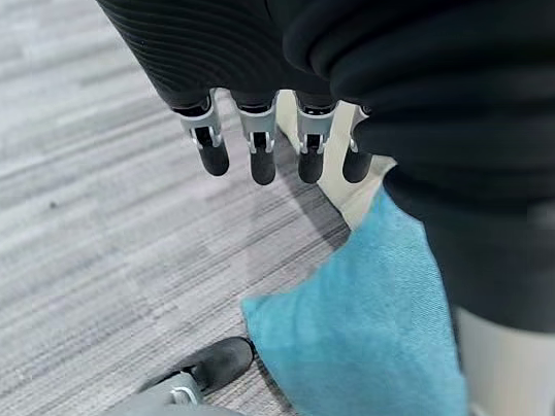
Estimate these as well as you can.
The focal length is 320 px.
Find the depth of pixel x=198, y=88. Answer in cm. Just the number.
10.5
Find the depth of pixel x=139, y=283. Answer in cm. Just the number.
59.1
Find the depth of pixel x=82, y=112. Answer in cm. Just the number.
74.6
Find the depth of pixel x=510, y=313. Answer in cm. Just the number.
5.3
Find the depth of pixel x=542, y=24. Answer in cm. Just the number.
4.0
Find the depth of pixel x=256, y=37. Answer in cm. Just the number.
8.2
